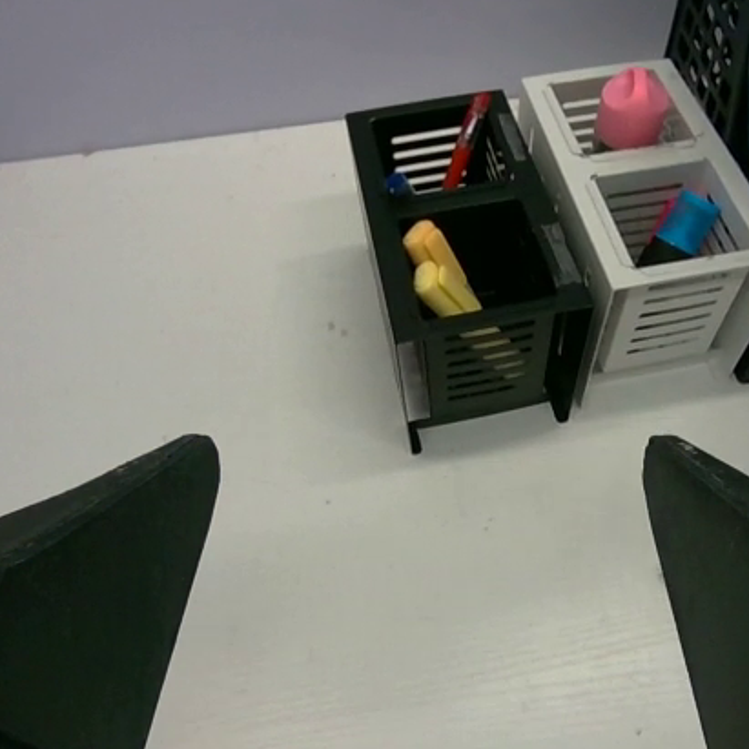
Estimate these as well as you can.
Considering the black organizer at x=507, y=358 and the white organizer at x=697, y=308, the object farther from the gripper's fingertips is the white organizer.
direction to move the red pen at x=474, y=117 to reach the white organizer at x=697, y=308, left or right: right
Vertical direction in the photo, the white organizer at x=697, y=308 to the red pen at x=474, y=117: up.
